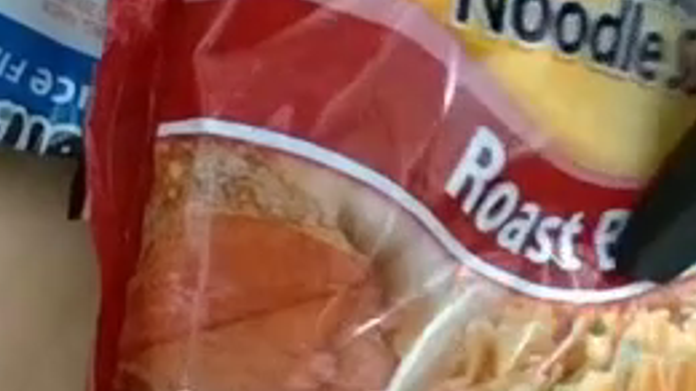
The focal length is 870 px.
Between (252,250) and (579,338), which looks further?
(579,338)

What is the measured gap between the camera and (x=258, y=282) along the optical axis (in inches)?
4.11

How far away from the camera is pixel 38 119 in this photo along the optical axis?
0.123m

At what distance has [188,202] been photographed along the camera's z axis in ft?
0.333

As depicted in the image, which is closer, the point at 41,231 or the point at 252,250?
the point at 252,250

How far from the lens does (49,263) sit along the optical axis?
0.123 meters

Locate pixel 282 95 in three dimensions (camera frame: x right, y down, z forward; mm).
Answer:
(-8, -12, 106)

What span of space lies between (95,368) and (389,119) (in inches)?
1.88

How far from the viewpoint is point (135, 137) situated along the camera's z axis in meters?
0.106

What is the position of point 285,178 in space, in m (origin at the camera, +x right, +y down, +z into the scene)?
(-0.008, -0.002, 0.106)

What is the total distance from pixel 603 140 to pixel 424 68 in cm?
3.1

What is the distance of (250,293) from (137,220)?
0.055ft

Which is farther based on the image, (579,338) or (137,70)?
(579,338)

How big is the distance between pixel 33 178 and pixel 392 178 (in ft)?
0.181

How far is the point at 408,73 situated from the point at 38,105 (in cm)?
5.2

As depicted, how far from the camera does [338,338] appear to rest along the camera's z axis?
0.109 m

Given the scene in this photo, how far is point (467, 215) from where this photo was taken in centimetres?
11.9

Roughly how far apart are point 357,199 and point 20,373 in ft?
0.169

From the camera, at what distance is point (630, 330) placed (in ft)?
0.443

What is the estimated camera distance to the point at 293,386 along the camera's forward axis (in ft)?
0.346

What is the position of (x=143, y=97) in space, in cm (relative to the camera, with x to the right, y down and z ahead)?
(-2.5, -1.2, 10.6)
